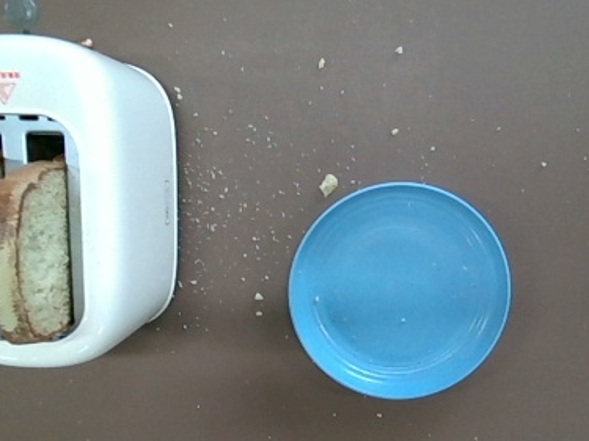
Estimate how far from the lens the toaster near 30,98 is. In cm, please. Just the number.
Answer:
38.2
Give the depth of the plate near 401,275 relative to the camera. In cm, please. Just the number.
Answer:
55.7
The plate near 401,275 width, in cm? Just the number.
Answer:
19.6
